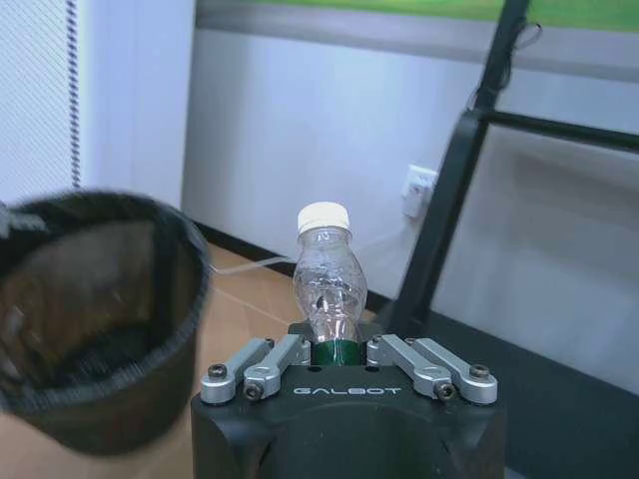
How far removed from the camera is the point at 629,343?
870 millimetres

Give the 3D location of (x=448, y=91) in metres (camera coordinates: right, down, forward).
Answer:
(0.320, -0.361, 0.924)

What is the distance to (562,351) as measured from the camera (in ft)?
3.082

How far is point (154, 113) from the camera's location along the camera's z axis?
35.37 inches

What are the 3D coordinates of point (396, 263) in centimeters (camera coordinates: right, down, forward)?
(23.1, 5.9, 109.2)

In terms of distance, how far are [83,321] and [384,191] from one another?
793mm

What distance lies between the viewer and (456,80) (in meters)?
0.910

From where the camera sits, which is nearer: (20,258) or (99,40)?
(20,258)

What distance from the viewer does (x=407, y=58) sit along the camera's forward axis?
949 mm

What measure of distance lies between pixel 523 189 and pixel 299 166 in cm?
60.2

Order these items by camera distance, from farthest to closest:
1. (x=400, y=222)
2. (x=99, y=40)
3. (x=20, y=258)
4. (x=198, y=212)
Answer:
(x=198, y=212) → (x=400, y=222) → (x=99, y=40) → (x=20, y=258)

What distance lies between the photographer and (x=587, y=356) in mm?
915

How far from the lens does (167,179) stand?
1.003m

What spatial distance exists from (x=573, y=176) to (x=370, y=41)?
57.4 centimetres

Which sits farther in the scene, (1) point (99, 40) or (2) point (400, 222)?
(2) point (400, 222)

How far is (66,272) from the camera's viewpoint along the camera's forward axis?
427mm

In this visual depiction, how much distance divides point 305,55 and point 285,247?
571mm

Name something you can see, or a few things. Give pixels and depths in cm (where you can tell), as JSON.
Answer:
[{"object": "bin", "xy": [94, 310], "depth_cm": 46.1}, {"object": "bottle", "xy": [326, 279]}]
